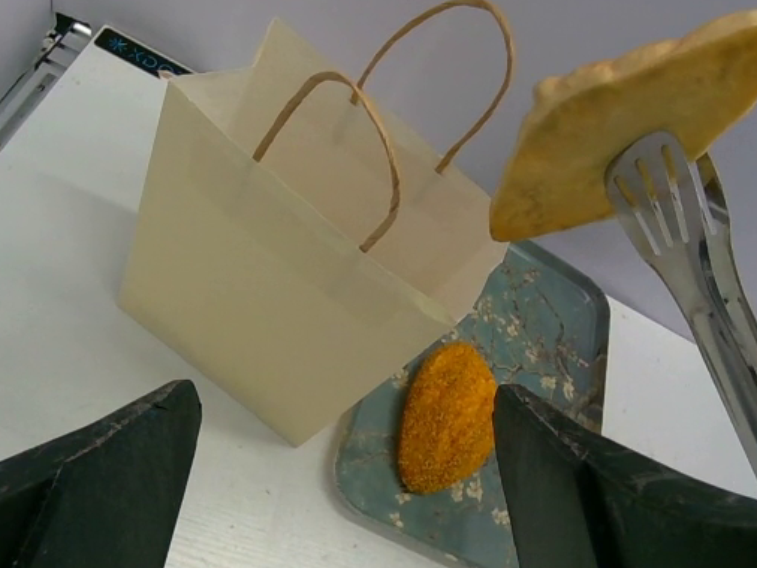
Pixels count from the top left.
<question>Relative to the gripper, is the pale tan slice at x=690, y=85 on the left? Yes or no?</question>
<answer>No.</answer>
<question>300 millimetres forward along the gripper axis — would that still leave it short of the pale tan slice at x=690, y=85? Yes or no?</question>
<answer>No.</answer>
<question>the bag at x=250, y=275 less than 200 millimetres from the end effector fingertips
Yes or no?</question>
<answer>No.</answer>
